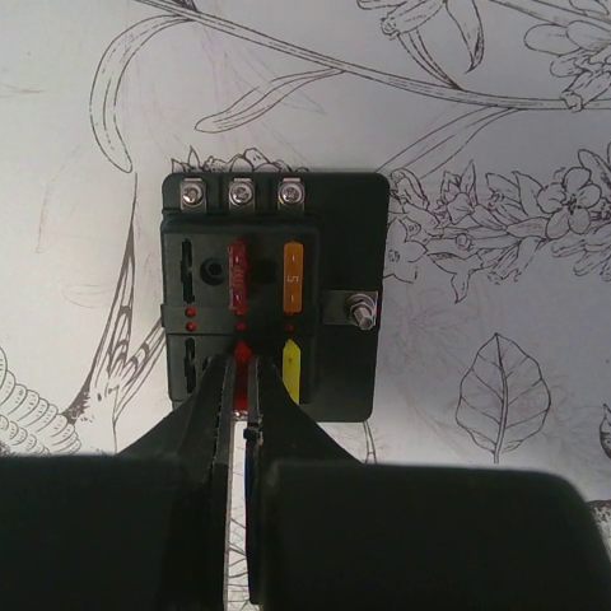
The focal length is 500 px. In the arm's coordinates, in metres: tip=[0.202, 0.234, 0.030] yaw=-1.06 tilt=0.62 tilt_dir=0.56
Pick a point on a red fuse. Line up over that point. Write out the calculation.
Red fuse: at (243, 364)
Going straight down, the gripper lands at: (233, 340)
Gap right in the picture ≈ 0.005 m
Gap up in the picture ≈ 0.006 m (as if seen from straight overhead; perspective puts the point's pixel below the landing spot)
Picture right, in the arm's axes = (cos(yaw), sin(yaw)) = (cos(-1.06), sin(-1.06)) = (0.489, -0.872)
Picture up, in the arm's axes = (-sin(yaw), cos(yaw)) = (0.872, 0.489)
Move = gap right * picture right + gap up * picture up = 0.005 * (0.489, -0.872) + 0.006 * (0.872, 0.489) = (0.008, -0.001) m
New position = tip + move = (0.202, 0.234) + (0.008, -0.001) = (0.210, 0.233) m
Distance to move = sqrt(0.008^2 + (-0.001)^2) = 0.008 m
Already lined up (within 0.02 m)? 0.008 < 0.02, so yes
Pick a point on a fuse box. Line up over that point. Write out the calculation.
Fuse box: at (345, 273)
Going straight down, the gripper lands at: (233, 340)
Gap right in the picture ≈ 0.036 m
Gap up in the picture ≈ 0.026 m
Picture right, in the arm's axes = (cos(yaw), sin(yaw)) = (cos(-1.06), sin(-1.06)) = (0.489, -0.872)
Picture up, in the arm's axes = (-sin(yaw), cos(yaw)) = (0.872, 0.489)
Move = gap right * picture right + gap up * picture up = 0.036 * (0.489, -0.872) + 0.026 * (0.872, 0.489) = (0.040, -0.019) m
New position = tip + move = (0.202, 0.234) + (0.040, -0.019) = (0.242, 0.215) m
Distance to move = sqrt(0.040^2 + (-0.019)^2) = 0.044 m
Already lined up (within 0.02 m)? 0.044 >= 0.02, so no
